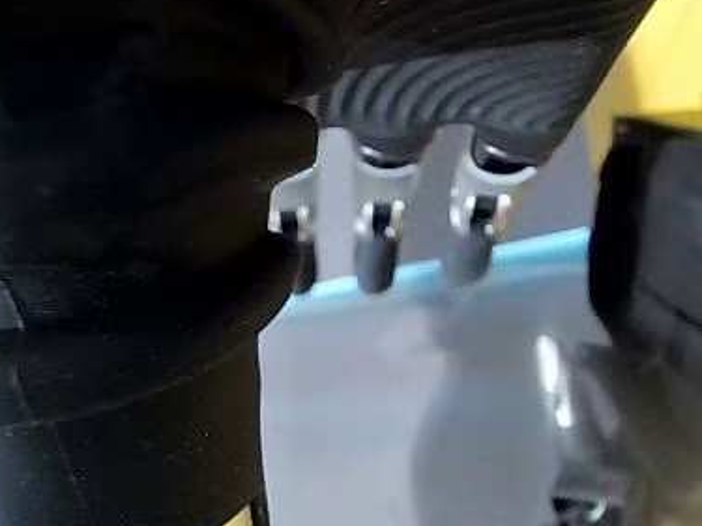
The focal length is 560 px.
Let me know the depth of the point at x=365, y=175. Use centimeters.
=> 16.6 centimeters, roughly.
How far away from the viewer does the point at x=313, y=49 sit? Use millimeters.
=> It's roughly 70 millimeters from the lens.
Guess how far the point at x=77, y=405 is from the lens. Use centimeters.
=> It's about 6.3 centimeters away.
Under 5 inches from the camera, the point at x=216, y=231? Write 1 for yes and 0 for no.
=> 1
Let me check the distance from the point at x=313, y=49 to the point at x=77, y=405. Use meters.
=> About 0.050 meters.
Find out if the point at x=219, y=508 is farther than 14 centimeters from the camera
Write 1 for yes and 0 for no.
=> 0
